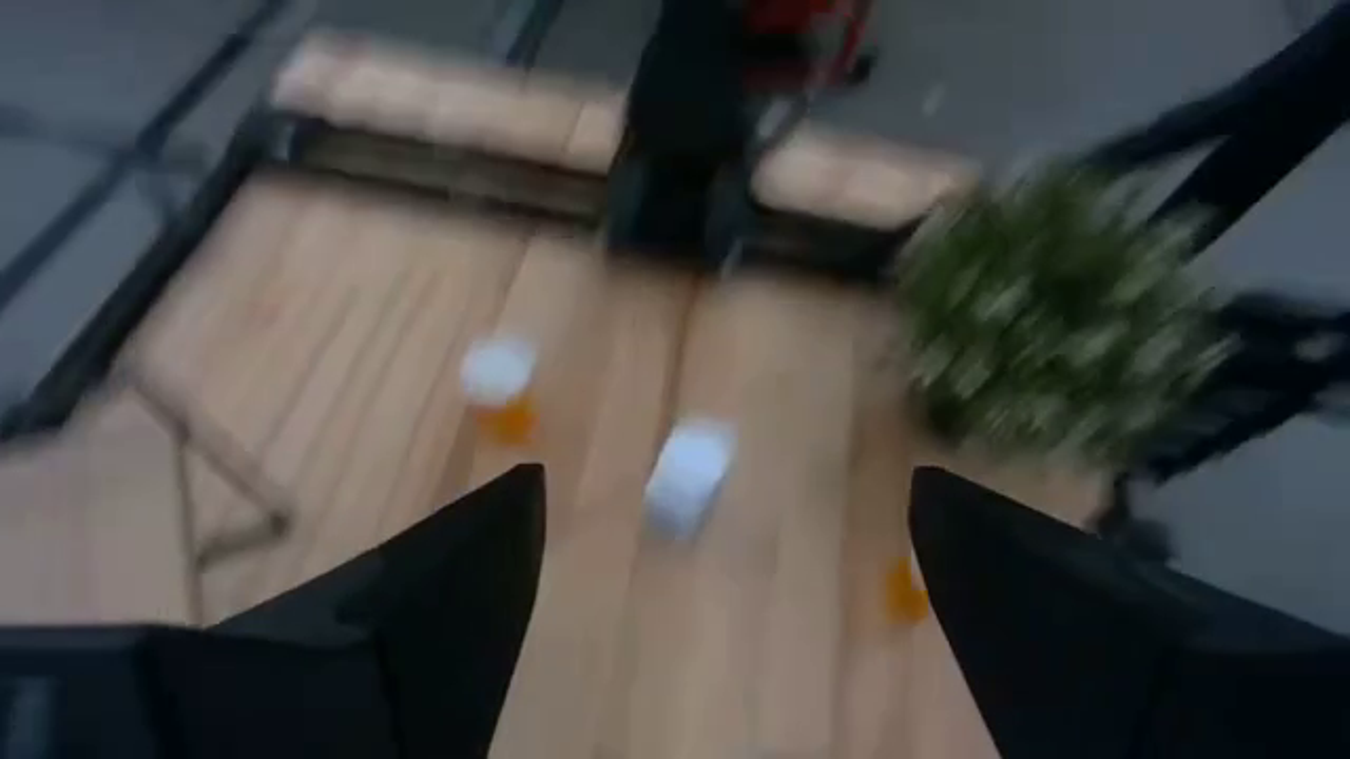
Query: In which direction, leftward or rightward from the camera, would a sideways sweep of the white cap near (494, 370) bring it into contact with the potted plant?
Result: rightward
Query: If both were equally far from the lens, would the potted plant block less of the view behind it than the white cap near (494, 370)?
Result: no
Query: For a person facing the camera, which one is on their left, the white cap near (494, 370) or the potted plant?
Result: the potted plant
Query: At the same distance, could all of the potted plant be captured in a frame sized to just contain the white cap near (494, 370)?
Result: no
